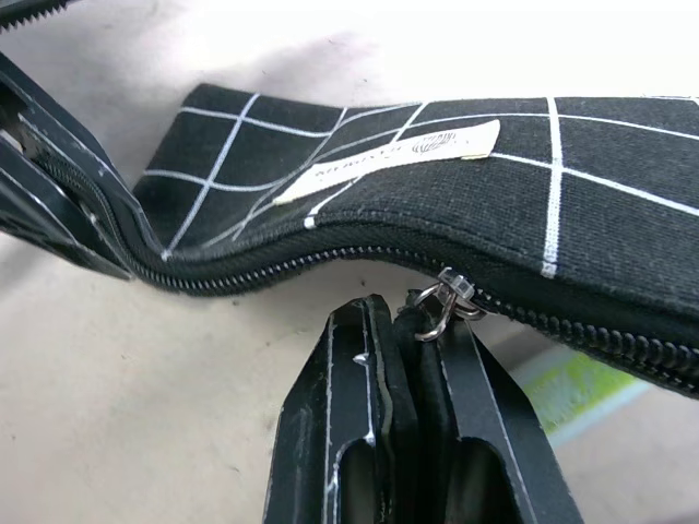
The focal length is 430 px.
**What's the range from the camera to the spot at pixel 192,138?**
~15.7 centimeters

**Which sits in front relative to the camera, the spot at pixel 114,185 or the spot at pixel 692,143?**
the spot at pixel 692,143

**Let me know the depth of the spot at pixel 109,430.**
~13.0 centimeters

